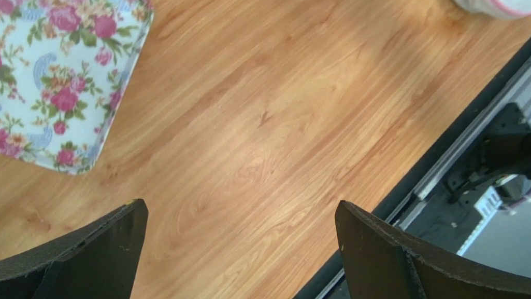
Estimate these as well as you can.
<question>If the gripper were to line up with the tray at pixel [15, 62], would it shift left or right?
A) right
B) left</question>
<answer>B) left</answer>
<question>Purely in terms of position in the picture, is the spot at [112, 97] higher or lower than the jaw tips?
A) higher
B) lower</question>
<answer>A) higher</answer>
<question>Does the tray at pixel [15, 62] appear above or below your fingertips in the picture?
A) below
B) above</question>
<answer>B) above</answer>
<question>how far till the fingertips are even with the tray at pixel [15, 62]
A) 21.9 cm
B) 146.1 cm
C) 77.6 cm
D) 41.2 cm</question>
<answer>A) 21.9 cm</answer>
